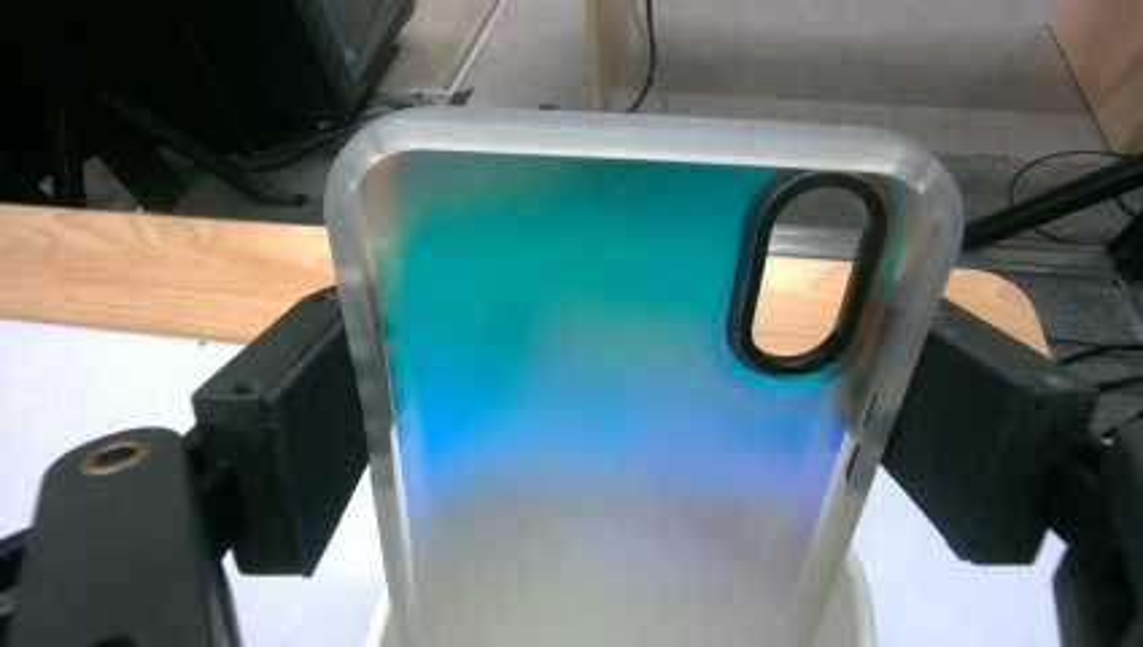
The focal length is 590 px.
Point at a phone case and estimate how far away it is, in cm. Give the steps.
Location: (624, 459)
Endpoints: (359, 377), (907, 377)
Size in pixels = 907 − 359 = 548 px
Actual size ≈ 7.8 cm
Distance = focal length × actual size / size in pixels = 590 × 7.8 / 548 = 8.4 cm
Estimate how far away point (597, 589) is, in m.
0.11
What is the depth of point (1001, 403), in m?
0.07
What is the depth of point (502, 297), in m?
0.08
